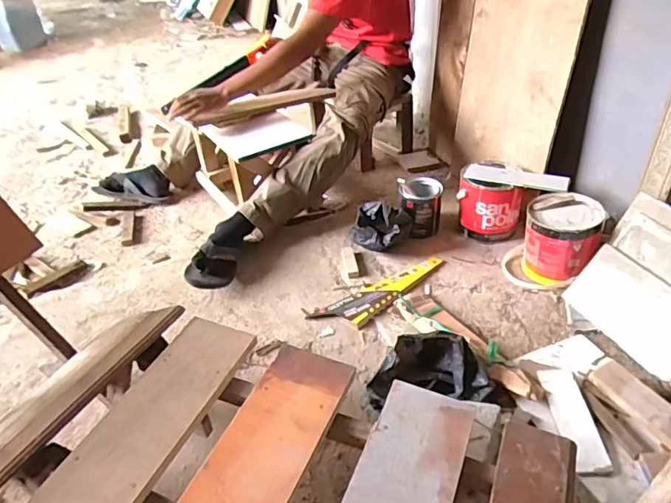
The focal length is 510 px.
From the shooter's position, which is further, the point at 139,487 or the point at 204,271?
the point at 204,271

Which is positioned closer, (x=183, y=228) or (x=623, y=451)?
(x=623, y=451)

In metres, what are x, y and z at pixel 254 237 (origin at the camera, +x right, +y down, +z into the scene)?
(-0.227, -0.040, 1.417)

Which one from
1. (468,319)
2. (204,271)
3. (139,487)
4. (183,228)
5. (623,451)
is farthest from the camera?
(183,228)

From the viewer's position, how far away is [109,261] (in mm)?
1460

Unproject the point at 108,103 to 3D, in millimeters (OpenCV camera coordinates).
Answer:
(-1124, -733, 2502)

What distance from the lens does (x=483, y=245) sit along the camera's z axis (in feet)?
4.261

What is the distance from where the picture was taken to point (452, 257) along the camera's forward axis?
127.7 centimetres

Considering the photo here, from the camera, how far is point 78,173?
6.565 ft

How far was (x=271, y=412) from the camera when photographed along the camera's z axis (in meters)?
0.659

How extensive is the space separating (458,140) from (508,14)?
385mm

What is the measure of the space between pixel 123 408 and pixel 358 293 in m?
0.621

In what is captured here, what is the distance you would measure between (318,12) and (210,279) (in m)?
0.780

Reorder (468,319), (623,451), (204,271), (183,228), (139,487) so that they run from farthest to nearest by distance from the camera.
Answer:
(183,228) > (204,271) > (468,319) > (623,451) > (139,487)

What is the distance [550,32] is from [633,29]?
17.5cm

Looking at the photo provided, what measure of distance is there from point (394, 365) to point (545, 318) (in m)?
0.376

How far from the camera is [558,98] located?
1.173m

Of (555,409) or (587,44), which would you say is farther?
(587,44)

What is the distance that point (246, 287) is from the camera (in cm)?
124.2

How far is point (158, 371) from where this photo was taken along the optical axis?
0.709 meters

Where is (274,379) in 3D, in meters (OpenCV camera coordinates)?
(-0.084, 0.177, 0.697)

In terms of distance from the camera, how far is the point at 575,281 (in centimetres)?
108.4

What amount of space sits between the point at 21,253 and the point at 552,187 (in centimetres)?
109.2
